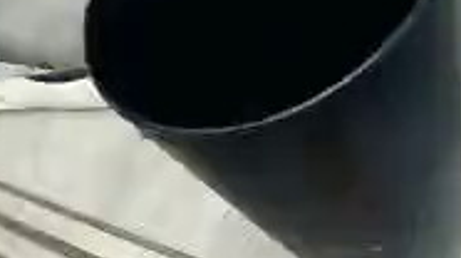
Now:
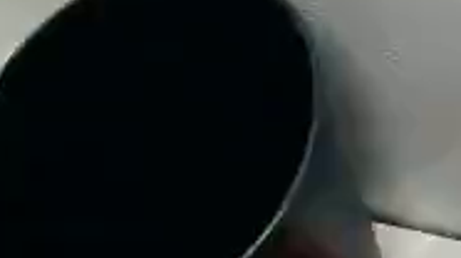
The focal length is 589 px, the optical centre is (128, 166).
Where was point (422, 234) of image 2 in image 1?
out of view
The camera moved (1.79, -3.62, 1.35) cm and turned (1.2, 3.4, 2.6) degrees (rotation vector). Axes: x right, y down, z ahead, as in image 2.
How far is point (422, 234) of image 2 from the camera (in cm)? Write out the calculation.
Match in image 1: out of view, so can't triangulate
Depth ≈ 24.4 cm
